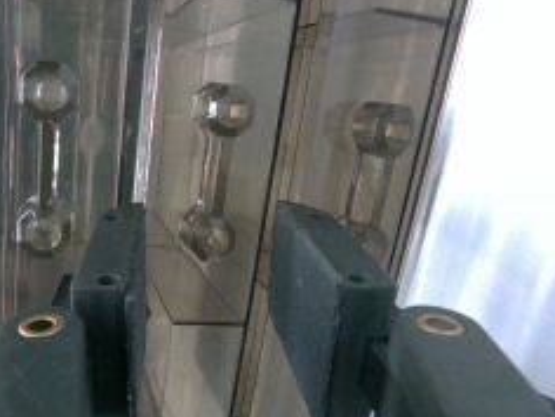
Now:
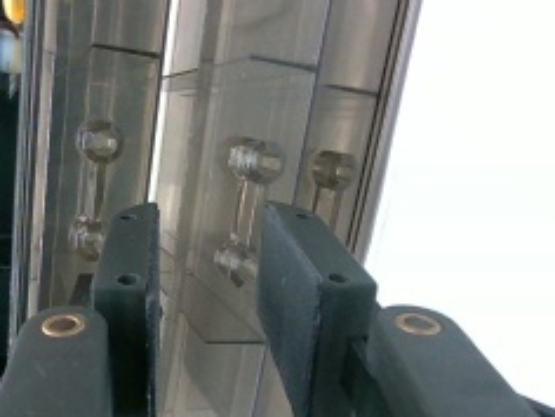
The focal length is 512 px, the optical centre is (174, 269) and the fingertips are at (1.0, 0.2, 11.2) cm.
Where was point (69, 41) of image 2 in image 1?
out of view
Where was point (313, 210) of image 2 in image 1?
[349, 191]
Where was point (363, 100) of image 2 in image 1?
[425, 30]
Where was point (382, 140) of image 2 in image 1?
[448, 85]
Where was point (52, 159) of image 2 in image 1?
out of view
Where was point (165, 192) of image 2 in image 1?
[142, 158]
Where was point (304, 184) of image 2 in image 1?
[341, 150]
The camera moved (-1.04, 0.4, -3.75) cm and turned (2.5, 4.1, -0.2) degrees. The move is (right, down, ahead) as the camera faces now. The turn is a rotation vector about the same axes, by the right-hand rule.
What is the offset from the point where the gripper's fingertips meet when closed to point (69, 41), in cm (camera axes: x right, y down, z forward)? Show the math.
Same point in image 1: out of view, so can't triangulate
Depth ≈ 12.7 cm
Right of the camera = (x - centre x) * depth / focal length = (69 - 174) * 12.7 / 512 = -2.6 cm
Down from the camera = (y - centre y) * depth / focal length = (41 - 269) * 12.7 / 512 = -5.7 cm
Offset = (right, down, depth) - fingertips = (-2.6, -5.7, 12.7) - (1.0, 0.2, 11.2) = (-3.6, -5.9, 1.5) cm
Is that point where the fingertips would close? no
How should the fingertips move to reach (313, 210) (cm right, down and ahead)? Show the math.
Same point in image 1: (349, 191)
Lens distortion: small
Corrected for the turn = (349, 191) rotated by (-2.5, -4.1, 0.2) degrees = (308, 216)
Shift in y = 216 - 210 = 6 px, too small to triangulate
Depth ≈ 15.2 cm
Right of the camera = (x - centre x) * depth / focal length = (313 - 174) * 15.2 / 512 = 4.1 cm
Down from the camera = (y - centre y) * depth / focal length = (210 - 269) * 15.2 / 512 = -1.8 cm
Offset = (right, down, depth) - fingertips = (4.1, -1.8, 15.2) - (1.0, 0.2, 11.2) = (3.1, -2.0, 4.0) cm
Is that point where the fingertips would close? no
